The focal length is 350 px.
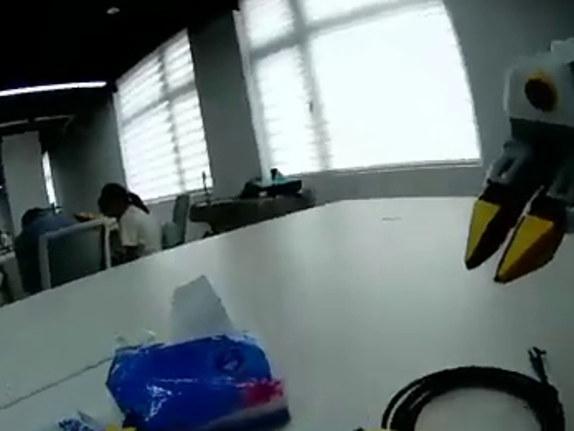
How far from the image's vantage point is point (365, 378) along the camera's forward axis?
0.275 meters

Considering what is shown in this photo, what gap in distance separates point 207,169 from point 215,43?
1.321 meters

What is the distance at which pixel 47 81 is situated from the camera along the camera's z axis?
11.806 feet

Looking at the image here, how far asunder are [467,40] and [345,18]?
949 millimetres

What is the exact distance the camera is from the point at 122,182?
4.532 m

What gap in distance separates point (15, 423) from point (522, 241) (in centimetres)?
44.7

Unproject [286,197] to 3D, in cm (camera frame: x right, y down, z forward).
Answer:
(-0.6, -12.9, 249.3)

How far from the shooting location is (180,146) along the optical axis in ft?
12.423

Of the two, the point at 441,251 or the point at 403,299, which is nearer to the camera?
the point at 403,299

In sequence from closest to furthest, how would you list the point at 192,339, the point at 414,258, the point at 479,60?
the point at 192,339 < the point at 414,258 < the point at 479,60

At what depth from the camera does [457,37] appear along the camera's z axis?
183.1 centimetres

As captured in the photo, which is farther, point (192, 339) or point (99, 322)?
point (99, 322)

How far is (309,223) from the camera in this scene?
1234 mm

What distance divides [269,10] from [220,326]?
3.162 metres

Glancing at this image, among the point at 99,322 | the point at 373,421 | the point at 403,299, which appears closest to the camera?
the point at 373,421

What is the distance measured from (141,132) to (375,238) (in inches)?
164.79

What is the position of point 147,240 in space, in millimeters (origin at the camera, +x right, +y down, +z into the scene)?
(-1039, 167, 2463)

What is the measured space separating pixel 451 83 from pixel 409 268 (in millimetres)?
1901

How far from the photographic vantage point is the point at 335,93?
2525 millimetres

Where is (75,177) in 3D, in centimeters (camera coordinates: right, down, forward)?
(-368.7, -79.1, 533.4)

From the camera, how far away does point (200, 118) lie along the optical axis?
11.326ft

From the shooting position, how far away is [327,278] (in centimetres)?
58.0

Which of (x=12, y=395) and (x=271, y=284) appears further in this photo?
(x=271, y=284)
